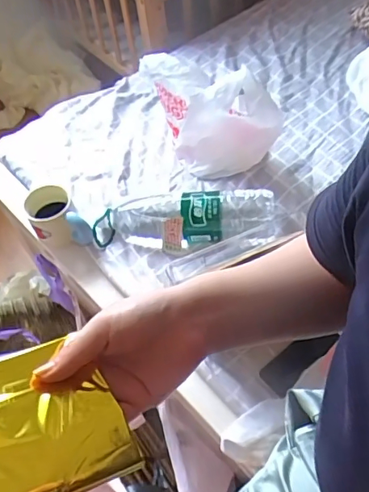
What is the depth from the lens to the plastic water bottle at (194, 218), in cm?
90.5
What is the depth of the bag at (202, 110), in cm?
92.7
